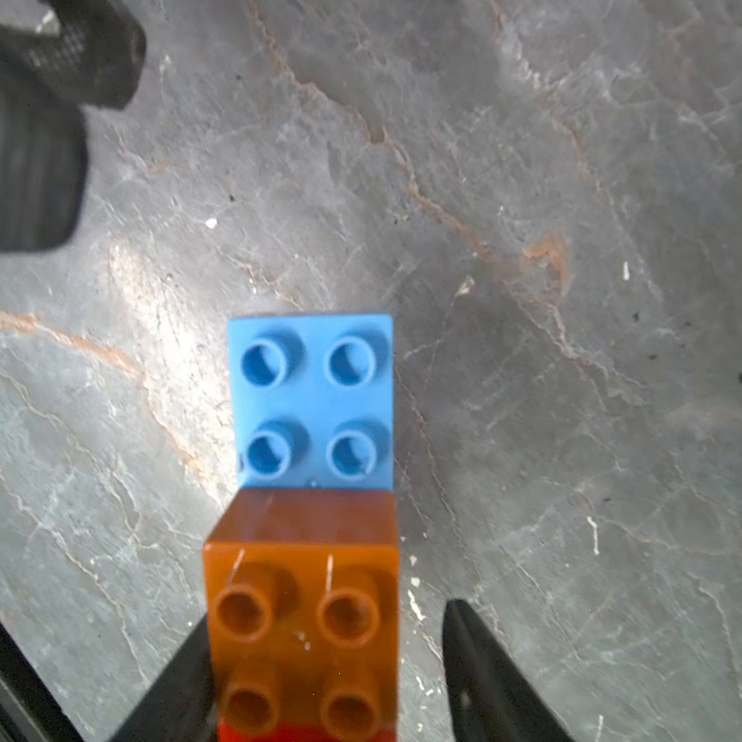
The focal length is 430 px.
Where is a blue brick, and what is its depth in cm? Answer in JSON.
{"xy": [310, 402], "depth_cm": 8.2}
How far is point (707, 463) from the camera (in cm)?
15.4
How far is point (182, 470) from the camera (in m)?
0.17
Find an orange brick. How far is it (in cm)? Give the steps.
Position in the image: (301, 592)
Edge pixels: (208, 615), (398, 617)
Apparent span = sqrt((398 - 208)^2 + (617 - 615)^2) = 190 px
Actual span: about 3.0 cm
Depth = focal length * actual span / apparent span = 430 * 3.0 / 190 = 6.8 cm
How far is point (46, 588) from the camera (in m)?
0.19
